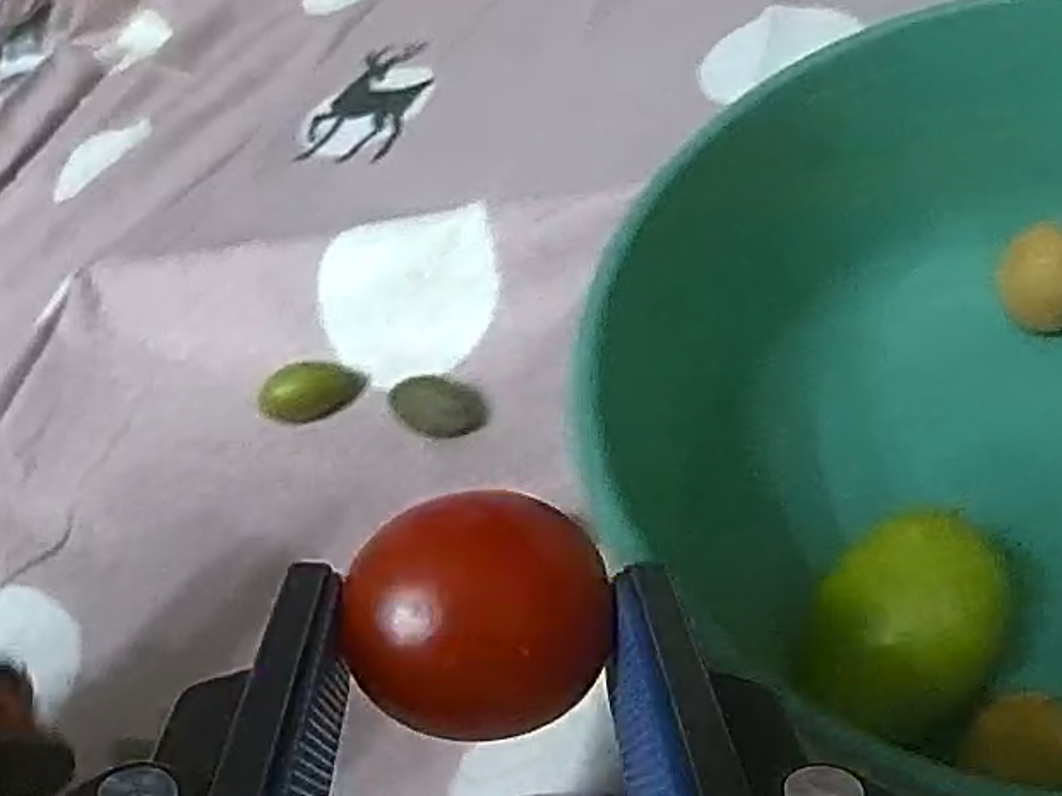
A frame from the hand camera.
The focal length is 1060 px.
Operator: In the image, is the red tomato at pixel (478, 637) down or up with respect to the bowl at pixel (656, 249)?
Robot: down
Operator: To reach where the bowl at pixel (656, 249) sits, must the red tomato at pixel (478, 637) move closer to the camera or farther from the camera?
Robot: farther
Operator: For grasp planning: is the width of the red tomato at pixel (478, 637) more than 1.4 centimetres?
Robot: yes
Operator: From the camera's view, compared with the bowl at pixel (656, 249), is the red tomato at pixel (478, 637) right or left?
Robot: left
